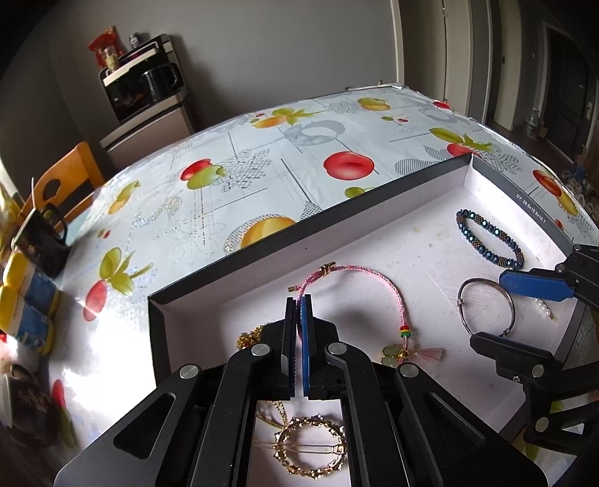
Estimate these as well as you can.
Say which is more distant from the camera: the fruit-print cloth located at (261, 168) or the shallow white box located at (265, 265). fruit-print cloth
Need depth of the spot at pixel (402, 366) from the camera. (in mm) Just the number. 66
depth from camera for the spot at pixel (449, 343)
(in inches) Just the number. 4.3
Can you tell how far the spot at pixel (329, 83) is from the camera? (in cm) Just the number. 109.1
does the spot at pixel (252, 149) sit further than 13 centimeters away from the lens yes
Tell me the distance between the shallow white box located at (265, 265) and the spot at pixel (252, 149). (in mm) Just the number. 221
